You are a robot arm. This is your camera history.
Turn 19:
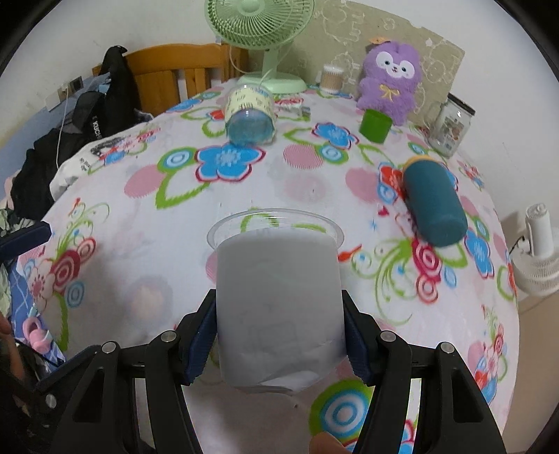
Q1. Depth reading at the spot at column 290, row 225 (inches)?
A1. 7.7 inches

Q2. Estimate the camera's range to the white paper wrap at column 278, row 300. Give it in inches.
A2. 3.2 inches

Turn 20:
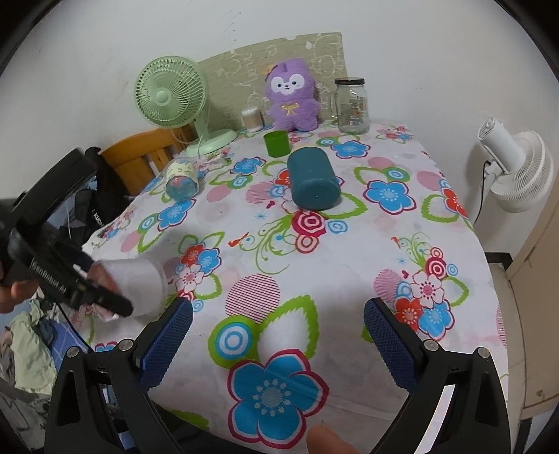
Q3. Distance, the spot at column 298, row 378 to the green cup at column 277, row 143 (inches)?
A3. 16.0 inches

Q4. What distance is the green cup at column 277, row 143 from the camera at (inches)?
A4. 16.3 inches

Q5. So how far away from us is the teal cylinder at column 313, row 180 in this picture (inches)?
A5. 10.0 inches

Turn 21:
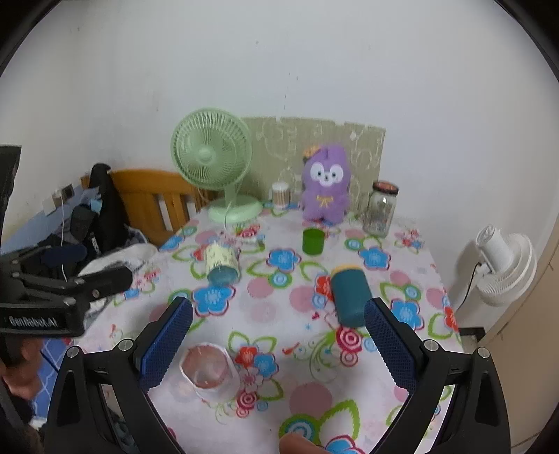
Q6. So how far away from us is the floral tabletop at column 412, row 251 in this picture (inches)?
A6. 19.4 inches

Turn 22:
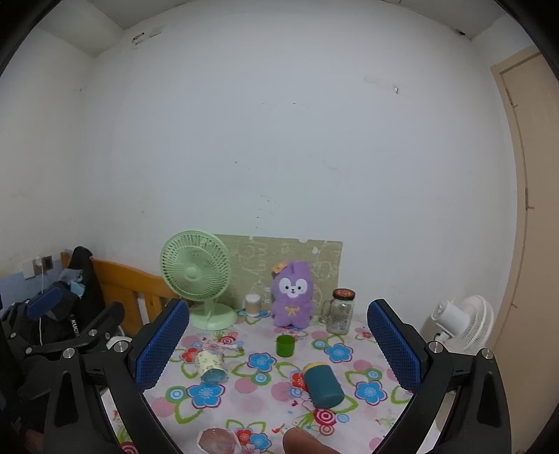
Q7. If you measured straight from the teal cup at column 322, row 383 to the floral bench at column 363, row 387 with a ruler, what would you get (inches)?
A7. 4.9 inches

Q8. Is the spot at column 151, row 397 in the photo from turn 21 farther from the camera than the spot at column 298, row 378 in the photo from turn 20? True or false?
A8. true

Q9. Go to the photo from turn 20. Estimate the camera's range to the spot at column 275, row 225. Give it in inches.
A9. 11.2 inches

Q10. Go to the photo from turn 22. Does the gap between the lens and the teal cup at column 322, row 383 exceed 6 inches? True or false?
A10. true

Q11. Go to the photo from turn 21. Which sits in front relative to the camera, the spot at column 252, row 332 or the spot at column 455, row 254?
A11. the spot at column 252, row 332

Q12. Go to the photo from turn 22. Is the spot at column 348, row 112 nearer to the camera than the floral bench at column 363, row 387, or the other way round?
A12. the floral bench at column 363, row 387

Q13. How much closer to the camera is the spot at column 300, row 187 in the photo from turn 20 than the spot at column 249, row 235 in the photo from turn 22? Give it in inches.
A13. 19.3 inches

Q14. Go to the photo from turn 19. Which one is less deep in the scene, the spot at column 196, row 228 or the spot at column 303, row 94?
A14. the spot at column 196, row 228

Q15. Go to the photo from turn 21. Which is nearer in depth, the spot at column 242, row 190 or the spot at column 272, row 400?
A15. the spot at column 272, row 400

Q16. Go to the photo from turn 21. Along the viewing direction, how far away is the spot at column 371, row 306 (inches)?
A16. 4.0 inches

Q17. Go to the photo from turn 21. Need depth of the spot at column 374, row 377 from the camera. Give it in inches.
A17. 9.7 inches

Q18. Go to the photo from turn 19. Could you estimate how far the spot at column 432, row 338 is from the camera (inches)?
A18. 5.5 inches

